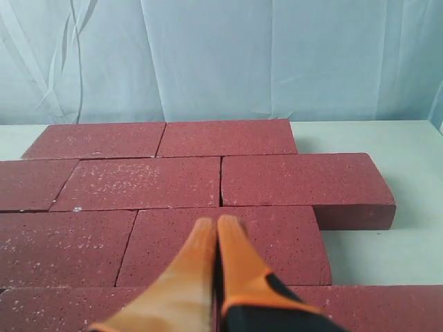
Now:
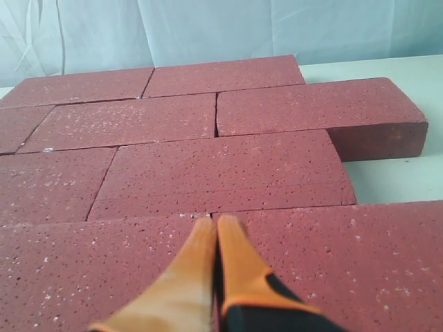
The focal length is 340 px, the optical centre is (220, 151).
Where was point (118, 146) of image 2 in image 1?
[137, 210]
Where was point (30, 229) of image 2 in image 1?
[70, 292]
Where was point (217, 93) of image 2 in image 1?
[221, 157]
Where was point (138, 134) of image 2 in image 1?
[154, 198]
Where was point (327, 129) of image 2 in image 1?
[312, 206]
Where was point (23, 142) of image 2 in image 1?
[54, 199]
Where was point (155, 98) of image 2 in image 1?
[167, 158]
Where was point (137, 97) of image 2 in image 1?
[152, 156]
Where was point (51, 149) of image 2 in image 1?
[80, 209]
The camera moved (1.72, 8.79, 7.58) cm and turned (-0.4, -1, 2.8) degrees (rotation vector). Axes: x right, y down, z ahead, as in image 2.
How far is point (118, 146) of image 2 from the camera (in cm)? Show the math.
Same point in image 1: (137, 210)
Lens distortion: small
With the camera's turn undone = (137, 210) rotated by (0.4, 1, -2.8) degrees = (146, 211)
Parallax in y = 211 - 146 = 65 px
Pixels from centre = 211 - 151 = 60 px
Depth = (focal length * move down - pixels from centre * move ahead) / parallax = (340 * 8.79 - 60 * 7.58) / 65 = (2988.6 - 454.8) / 65 = 2533.8 / 65 = 39.0 cm
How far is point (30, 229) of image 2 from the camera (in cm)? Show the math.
Same point in image 1: (70, 292)
Lens distortion: small
With the camera's turn undone = (70, 292) rotated by (0.4, 1, -2.8) degrees = (84, 295)
Parallax in y = 295 - 229 = 66 px
Pixels from centre = 295 - 151 = 144 px
Depth = (focal length * move down - pixels from centre * move ahead) / parallax = (340 * 8.79 - 144 * 7.58) / 66 = (2988.6 - 1091.52) / 66 = 1897.08 / 66 = 28.7 cm
